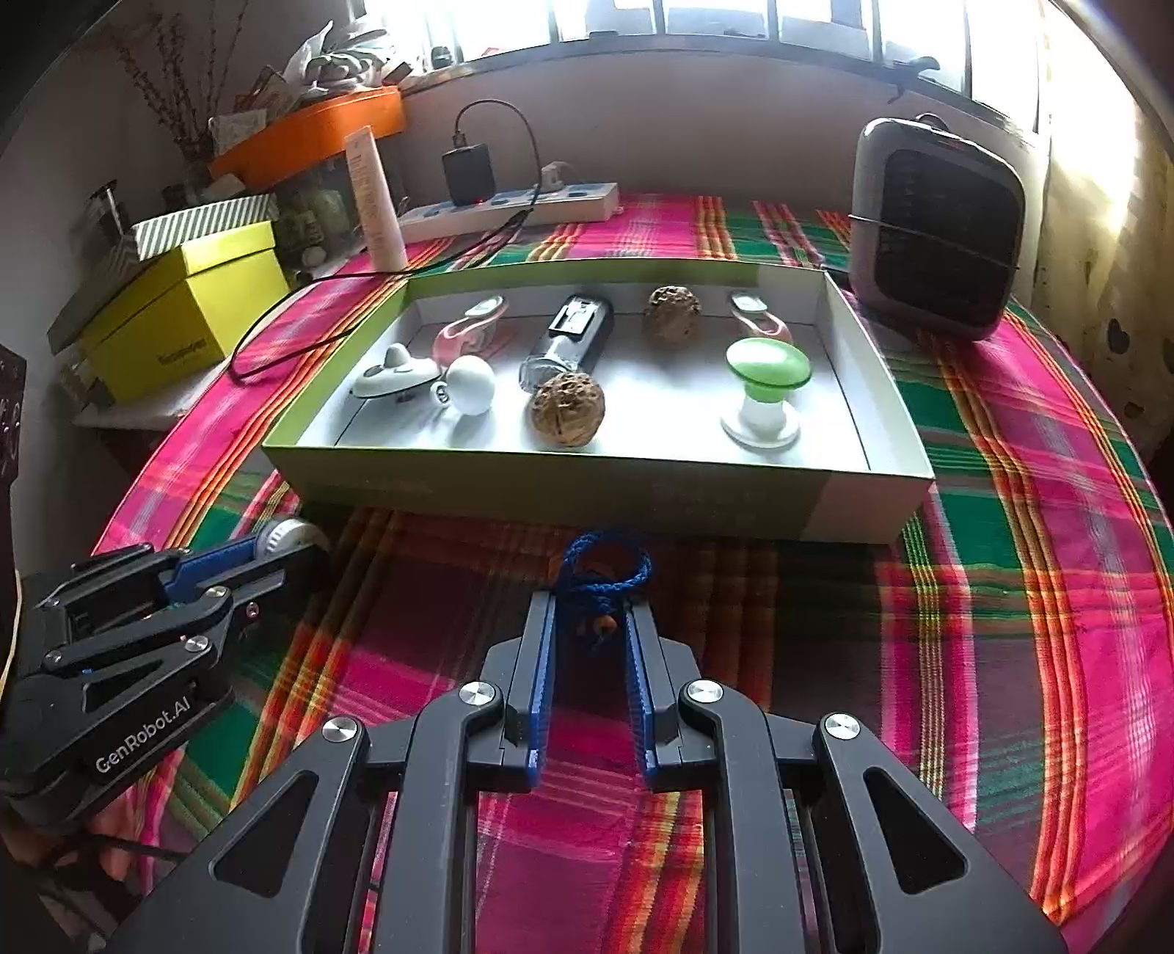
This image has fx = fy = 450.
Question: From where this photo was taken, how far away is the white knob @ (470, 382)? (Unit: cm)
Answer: 18.0 cm

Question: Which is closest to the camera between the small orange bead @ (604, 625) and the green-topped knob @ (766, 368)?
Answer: the small orange bead

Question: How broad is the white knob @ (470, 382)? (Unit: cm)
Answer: 2.1 cm

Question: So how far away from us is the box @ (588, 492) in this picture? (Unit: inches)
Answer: 5.2 in

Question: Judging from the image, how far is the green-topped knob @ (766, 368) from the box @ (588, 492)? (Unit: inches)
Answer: 3.1 in

